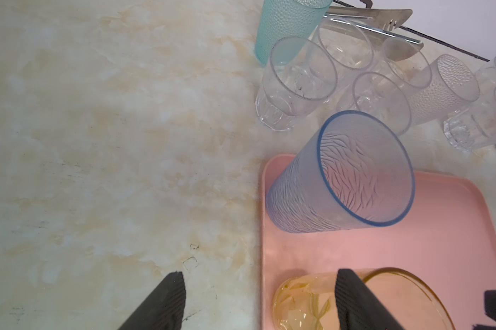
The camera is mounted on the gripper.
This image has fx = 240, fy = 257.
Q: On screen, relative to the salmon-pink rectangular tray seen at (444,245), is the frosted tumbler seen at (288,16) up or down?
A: Up
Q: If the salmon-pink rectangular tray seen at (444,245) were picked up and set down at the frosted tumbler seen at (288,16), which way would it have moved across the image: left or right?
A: Left
